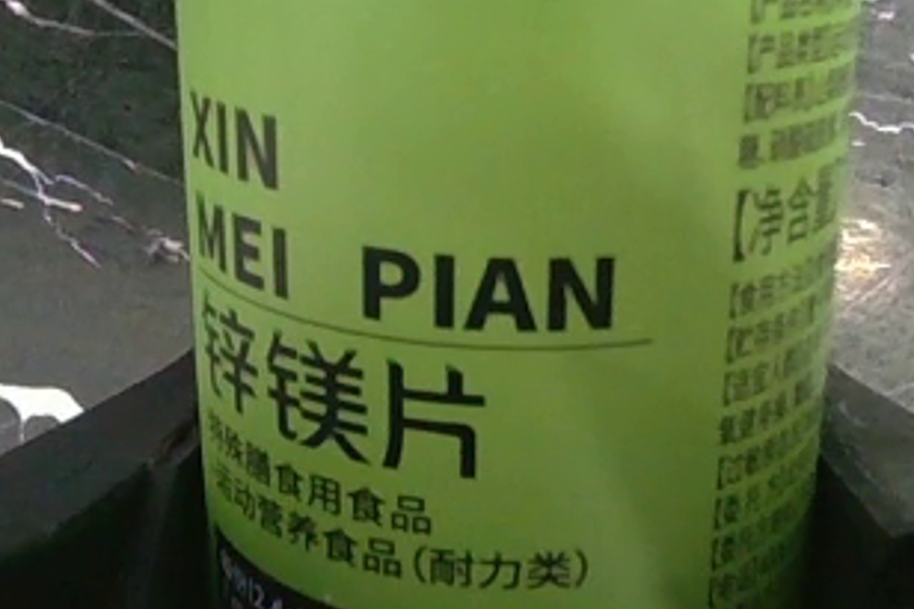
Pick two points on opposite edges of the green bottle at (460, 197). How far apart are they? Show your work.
Actual size ≈ 4.3 cm
Edge pixels: (191, 197), (841, 197)
Size in pixels = 841 − 191 = 650 px
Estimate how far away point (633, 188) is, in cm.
6.6
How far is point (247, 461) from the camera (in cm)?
7.9
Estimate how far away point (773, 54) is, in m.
0.068
